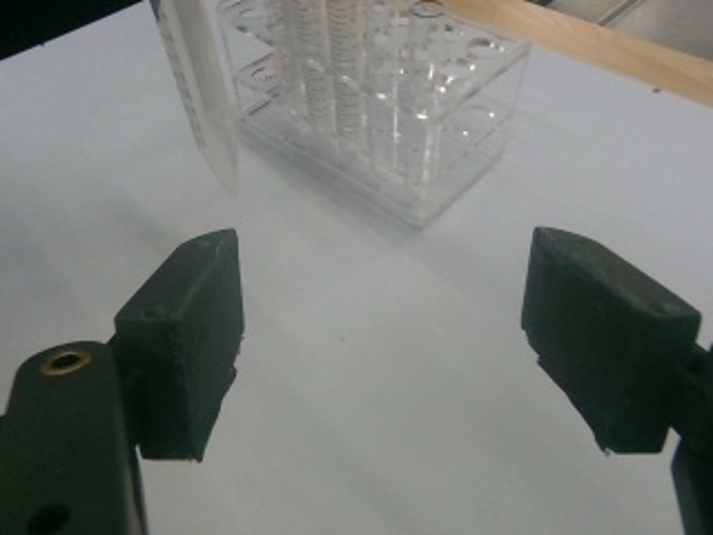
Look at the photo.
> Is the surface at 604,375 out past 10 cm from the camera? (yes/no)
no
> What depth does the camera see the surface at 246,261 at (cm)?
about 25.1 cm
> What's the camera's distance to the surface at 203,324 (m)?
about 0.080 m
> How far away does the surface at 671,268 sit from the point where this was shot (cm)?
about 24.4 cm
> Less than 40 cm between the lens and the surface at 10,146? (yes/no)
yes
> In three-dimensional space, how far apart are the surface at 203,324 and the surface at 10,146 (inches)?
about 12.6 in
